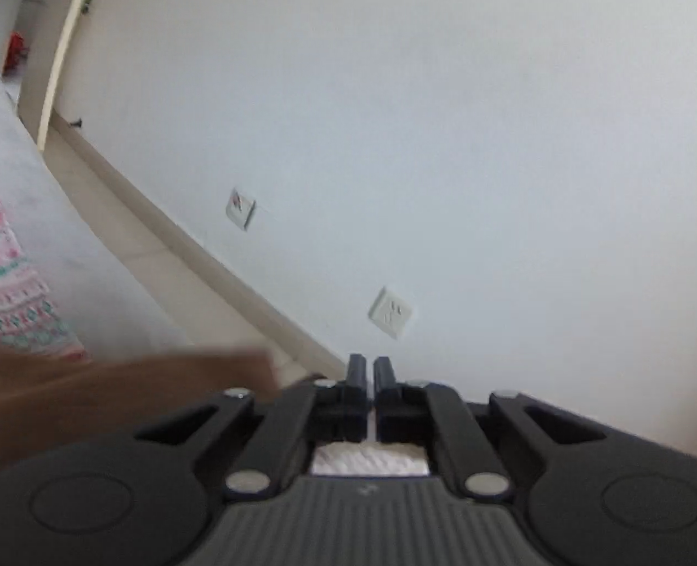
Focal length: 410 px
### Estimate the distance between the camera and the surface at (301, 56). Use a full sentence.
The distance between the lens and the surface at (301, 56) is 0.867 meters.

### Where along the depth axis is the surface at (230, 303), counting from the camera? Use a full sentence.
Relative to the camera, the surface at (230, 303) sits at a depth of 1.138 meters.

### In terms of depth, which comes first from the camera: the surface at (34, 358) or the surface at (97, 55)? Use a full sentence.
Between the surface at (34, 358) and the surface at (97, 55), the one that comes first in depth is the surface at (34, 358).

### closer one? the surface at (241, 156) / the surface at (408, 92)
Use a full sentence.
Of the surface at (408, 92) and the surface at (241, 156), the one nearer the lens is the surface at (408, 92).

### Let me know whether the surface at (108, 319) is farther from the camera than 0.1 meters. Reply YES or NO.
YES.

